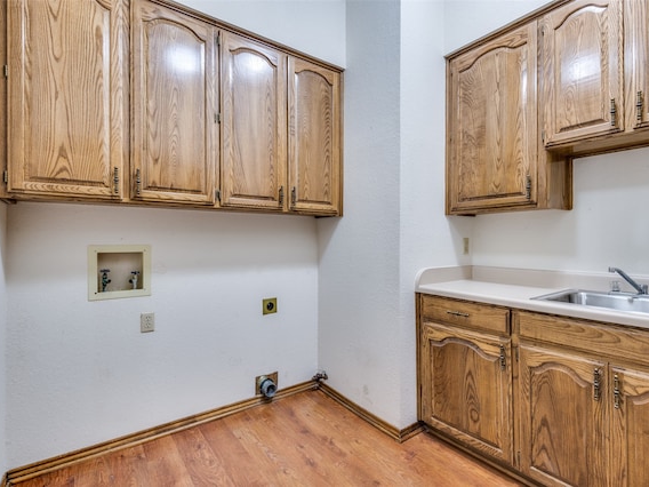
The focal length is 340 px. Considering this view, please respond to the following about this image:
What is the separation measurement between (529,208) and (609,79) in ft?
2.11

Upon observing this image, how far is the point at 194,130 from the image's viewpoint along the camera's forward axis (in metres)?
1.76

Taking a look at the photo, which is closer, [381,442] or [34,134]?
[34,134]

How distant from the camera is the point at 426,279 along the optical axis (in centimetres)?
201

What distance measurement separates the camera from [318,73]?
2205mm

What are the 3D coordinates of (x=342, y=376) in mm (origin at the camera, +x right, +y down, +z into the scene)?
(119, 901, 2310)

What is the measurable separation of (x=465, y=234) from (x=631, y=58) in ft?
3.80

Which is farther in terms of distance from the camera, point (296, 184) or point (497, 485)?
point (296, 184)

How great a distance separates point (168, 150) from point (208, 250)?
0.65 m

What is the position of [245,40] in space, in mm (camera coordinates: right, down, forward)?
(-448, -1143, 1918)

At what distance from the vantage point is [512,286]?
2037 millimetres

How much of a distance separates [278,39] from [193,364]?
2.00 m

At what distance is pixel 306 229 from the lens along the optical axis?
8.23ft

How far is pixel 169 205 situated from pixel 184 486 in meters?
1.31

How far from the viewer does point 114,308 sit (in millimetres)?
1795

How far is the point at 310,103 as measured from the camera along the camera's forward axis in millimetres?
2177

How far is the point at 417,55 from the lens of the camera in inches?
77.5

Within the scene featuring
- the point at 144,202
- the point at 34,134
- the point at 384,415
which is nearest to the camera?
the point at 34,134

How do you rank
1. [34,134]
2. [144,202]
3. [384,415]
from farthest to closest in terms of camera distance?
[384,415] > [144,202] > [34,134]

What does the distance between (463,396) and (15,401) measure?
215 centimetres

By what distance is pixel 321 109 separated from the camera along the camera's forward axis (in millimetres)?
2224

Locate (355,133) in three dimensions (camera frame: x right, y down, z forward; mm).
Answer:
(202, -711, 2201)

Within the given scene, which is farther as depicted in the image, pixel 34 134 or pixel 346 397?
pixel 346 397
